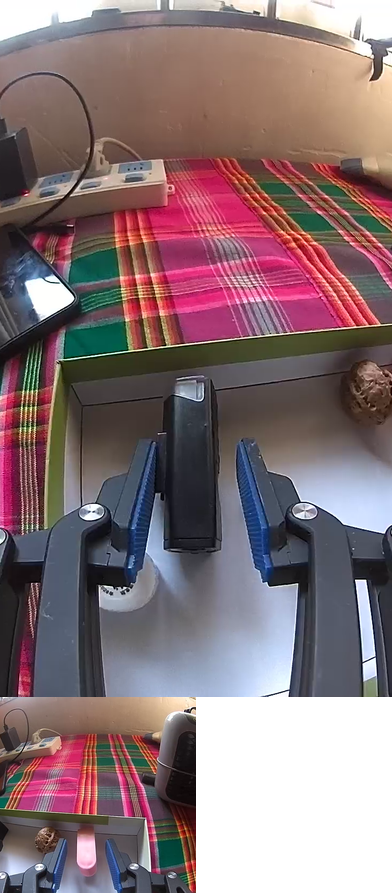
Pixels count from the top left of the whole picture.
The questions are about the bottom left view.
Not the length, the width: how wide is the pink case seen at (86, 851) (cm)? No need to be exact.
2 cm

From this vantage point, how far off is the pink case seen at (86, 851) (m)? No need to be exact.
0.11 m

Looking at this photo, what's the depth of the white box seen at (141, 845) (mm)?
119 mm

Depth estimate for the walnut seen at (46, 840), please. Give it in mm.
125 mm

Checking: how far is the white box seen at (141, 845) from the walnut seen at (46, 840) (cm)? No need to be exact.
10 cm

